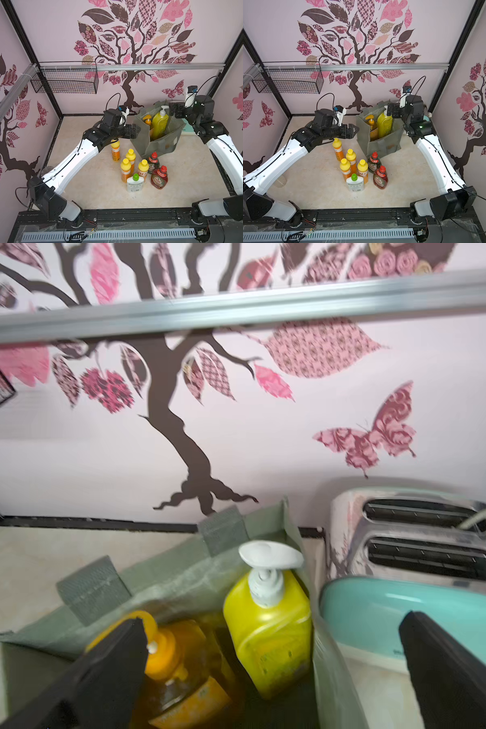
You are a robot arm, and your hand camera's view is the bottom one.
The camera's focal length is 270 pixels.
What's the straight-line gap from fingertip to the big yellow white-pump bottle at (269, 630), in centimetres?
20.0
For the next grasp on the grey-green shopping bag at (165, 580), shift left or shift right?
left
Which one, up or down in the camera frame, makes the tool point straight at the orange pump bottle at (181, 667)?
down
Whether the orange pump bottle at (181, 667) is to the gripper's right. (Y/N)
N
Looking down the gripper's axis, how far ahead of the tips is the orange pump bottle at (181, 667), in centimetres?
9.8
